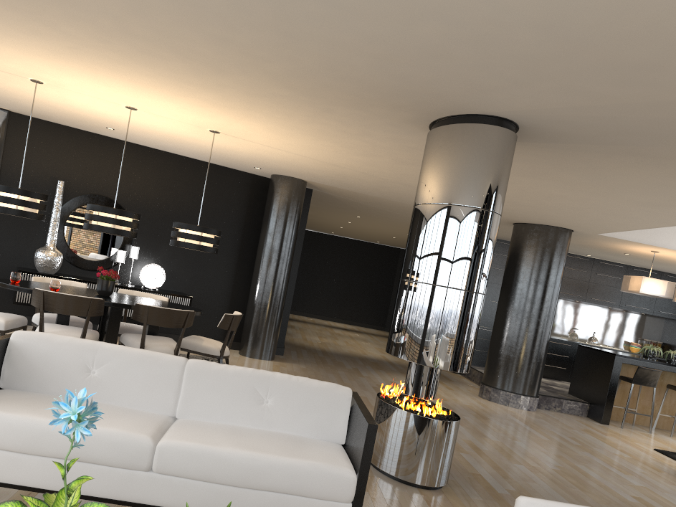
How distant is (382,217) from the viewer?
12576mm

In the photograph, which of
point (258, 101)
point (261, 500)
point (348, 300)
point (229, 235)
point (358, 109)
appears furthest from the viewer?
point (348, 300)

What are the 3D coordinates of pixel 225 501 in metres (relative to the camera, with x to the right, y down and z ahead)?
(-0.53, 1.17, 2.89)

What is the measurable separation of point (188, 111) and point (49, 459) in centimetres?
421

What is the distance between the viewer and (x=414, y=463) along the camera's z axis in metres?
4.52

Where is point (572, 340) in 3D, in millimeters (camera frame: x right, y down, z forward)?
(4825, 1803, 13001)

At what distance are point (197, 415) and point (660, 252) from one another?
8.79 metres

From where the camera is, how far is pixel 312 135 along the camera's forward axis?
6344mm

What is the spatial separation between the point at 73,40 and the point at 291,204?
4923 millimetres

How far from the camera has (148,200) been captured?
30.0 feet

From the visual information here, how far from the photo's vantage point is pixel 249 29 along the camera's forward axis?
12.5 feet

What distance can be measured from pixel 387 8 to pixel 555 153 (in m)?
2.62

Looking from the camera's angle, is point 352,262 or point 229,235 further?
point 352,262

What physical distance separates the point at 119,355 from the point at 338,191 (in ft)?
22.6

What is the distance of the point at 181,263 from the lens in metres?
9.38

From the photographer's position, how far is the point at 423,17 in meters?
3.23

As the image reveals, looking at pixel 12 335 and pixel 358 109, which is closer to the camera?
pixel 12 335

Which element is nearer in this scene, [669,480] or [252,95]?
[252,95]

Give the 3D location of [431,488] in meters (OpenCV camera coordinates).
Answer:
(0.69, 1.73, 4.55)

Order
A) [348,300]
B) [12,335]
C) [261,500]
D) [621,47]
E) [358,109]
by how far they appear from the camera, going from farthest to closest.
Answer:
1. [348,300]
2. [358,109]
3. [12,335]
4. [621,47]
5. [261,500]

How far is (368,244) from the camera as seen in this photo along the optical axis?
20.5 m

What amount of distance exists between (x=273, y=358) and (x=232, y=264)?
1.57 meters

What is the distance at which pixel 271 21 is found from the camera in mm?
3652
